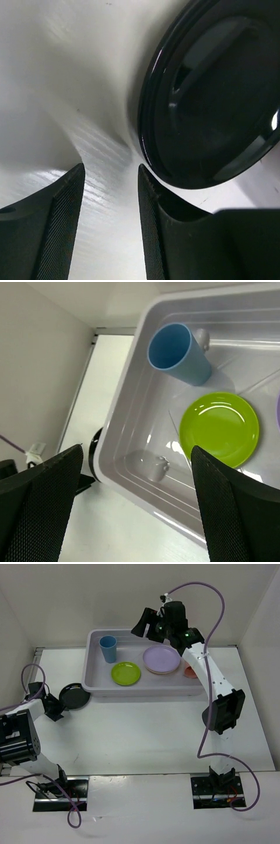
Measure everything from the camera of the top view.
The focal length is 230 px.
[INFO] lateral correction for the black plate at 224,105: Right
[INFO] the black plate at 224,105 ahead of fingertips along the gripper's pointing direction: 0.035 m
